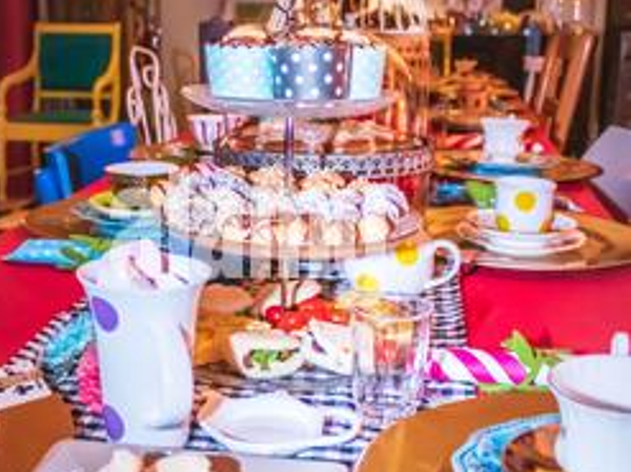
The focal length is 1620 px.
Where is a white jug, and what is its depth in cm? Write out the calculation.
Pixel: (146, 350)
Opposite edges: (129, 246), (152, 447)
Apparent span = √((152 − 129)² + (447 − 246)²) = 202 px
Physical span ≈ 15.7 cm
Depth = focal length × physical span / apparent span = 1620 × 15.7 / 202 = 125.9 cm
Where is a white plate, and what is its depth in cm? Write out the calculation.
Pixel: (274, 424)
Opposite edges: (197, 419), (358, 427)
Apparent span = √((358 − 197)² + (427 − 419)²) = 161 px
Physical span ≈ 13.1 cm
Depth = focal length × physical span / apparent span = 1620 × 13.1 / 161 = 131.8 cm
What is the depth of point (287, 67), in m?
1.61
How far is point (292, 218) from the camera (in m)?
1.62
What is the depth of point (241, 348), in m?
1.45
